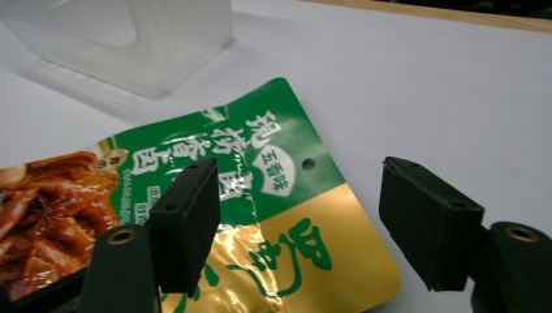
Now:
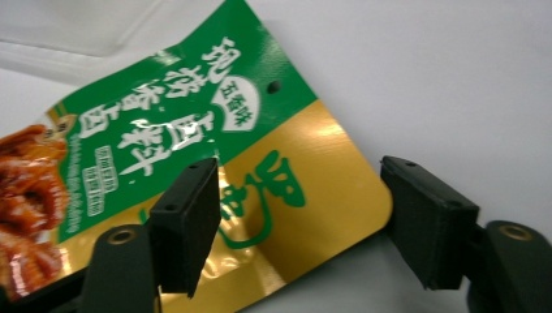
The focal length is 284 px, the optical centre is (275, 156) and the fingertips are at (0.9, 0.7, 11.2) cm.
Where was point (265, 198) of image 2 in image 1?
[297, 257]
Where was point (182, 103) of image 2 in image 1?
[226, 160]
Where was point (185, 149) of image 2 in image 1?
[226, 201]
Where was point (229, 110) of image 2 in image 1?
[268, 174]
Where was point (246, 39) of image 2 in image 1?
[286, 117]
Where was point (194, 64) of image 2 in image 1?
[238, 127]
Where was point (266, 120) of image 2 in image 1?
[300, 191]
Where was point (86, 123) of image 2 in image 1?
[138, 161]
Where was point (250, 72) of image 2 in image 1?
[288, 146]
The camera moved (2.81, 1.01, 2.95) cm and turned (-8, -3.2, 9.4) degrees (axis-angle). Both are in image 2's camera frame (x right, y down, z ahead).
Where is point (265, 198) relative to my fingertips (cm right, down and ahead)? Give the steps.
Match in image 1: (297, 257)
Lens distortion: small
With the camera's turn undone = (297, 257) rotated by (8, 3.2, -9.4) degrees = (324, 209)
Shift in x = 324 - 265 = 59 px
Pixels from centre = 324 - 275 = 49 px
Depth = (focal length * move right - pixels from centre * move ahead) / shift = (284 * 2.81 - 49 * 2.95) / 59 = (798.04 - 144.55) / 59 = 653.49 / 59 = 11.1 cm
Right of the camera = (x - centre x) * depth / focal length = (265 - 275) * 11.1 / 284 = -0.4 cm
Down from the camera = (y - centre y) * depth / focal length = (198 - 156) * 11.1 / 284 = 1.6 cm
From the fingertips = (right, down, depth) - fingertips = (-0.4, 1.6, 11.1) - (0.9, 0.7, 11.2) = (-1.3, 0.9, -0.1) cm
If I closed now, would that point be between the fingertips? yes
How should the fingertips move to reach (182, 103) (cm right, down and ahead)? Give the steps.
Match in image 1: (226, 160)
Lens distortion: small
With the camera's turn undone = (226, 160) rotated by (8, 3.2, -9.4) degrees = (240, 127)
Shift in x = 240 - 182 = 58 px
Pixels from centre = 240 - 275 = -35 px
Depth = (focal length * move right - pixels from centre * move ahead) / shift = (284 * 2.81 - (-35) * 2.95) / 58 = (798.04 - (-103.25)) / 58 = 901.29 / 58 = 15.5 cm
Right of the camera = (x - centre x) * depth / focal length = (182 - 275) * 15.5 / 284 = -5.1 cm
Down from the camera = (y - centre y) * depth / focal length = (103 - 156) * 15.5 / 284 = -2.9 cm
From the fingertips = (right, down, depth) - fingertips = (-5.1, -2.9, 15.5) - (0.9, 0.7, 11.2) = (-6.0, -3.6, 4.3) cm
If I closed now, would that point be between the fingertips? no
